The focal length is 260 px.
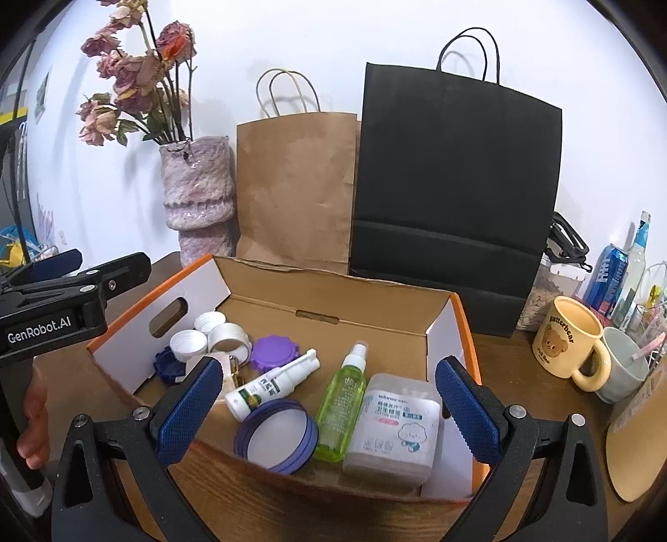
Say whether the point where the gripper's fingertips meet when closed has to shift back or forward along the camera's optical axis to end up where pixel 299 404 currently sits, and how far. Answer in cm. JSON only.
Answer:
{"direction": "forward", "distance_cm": 6.6}

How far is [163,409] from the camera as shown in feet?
0.206

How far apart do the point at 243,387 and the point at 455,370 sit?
173mm

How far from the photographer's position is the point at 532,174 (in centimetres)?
20.5

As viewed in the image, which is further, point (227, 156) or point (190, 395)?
point (227, 156)

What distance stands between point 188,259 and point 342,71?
15.95 inches

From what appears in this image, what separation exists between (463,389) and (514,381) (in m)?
0.239

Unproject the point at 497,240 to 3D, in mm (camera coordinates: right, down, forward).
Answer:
(200, -50, 256)

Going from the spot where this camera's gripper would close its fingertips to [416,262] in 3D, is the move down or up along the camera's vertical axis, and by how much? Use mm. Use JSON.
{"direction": "up", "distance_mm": 60}

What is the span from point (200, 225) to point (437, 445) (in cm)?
41.4

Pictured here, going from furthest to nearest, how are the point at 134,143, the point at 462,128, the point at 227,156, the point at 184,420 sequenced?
the point at 134,143 → the point at 227,156 → the point at 462,128 → the point at 184,420

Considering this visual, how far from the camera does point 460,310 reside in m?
0.234

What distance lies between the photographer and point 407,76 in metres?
0.205

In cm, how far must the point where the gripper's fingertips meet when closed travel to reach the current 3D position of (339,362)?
14.8

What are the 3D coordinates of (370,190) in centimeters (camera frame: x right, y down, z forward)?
(4.7, -10.5, 27.8)

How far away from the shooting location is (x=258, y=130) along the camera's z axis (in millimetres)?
334

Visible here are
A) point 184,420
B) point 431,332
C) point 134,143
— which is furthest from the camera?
point 134,143

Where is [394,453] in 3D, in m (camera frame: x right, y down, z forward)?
(0.043, 0.114, 0.138)

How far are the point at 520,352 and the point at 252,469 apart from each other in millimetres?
346

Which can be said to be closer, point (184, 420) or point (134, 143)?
point (184, 420)

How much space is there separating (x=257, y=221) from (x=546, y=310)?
47.2cm

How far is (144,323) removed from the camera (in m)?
0.221

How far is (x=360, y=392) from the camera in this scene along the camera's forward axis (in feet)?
0.650

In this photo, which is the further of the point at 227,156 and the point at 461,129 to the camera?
the point at 227,156

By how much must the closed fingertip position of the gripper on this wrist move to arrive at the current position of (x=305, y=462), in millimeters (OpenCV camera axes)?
(-17, 81, 7)

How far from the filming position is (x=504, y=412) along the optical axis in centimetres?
6.2

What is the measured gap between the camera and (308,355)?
235 millimetres
